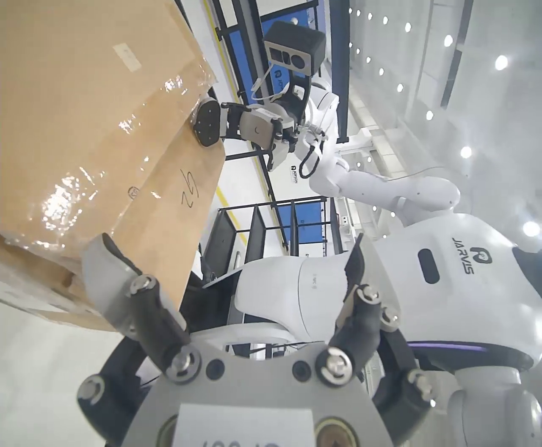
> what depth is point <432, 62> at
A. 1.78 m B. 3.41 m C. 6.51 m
B
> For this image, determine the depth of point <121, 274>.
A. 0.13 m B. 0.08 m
B
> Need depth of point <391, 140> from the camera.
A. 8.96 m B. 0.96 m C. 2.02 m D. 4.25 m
D
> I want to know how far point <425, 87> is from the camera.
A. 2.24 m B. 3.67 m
B
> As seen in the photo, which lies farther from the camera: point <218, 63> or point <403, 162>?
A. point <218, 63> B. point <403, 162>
B
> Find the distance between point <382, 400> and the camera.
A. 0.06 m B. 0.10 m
A
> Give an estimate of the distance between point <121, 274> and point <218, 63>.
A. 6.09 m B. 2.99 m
B
